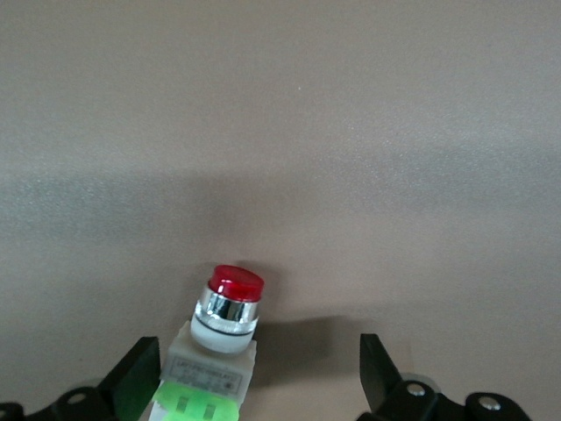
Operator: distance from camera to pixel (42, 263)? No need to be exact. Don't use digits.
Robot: sixteen centimetres
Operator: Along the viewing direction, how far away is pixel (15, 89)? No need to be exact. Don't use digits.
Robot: fifteen centimetres
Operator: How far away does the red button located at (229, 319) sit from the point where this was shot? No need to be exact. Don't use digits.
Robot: fourteen centimetres
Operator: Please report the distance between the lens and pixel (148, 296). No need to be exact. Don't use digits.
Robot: sixteen centimetres
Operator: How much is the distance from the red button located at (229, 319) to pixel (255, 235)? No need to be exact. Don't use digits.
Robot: four centimetres
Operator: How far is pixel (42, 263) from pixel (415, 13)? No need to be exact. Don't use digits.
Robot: twenty-one centimetres
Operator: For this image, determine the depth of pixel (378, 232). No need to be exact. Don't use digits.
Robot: sixteen centimetres
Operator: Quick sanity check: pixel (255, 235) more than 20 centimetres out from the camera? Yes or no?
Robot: no
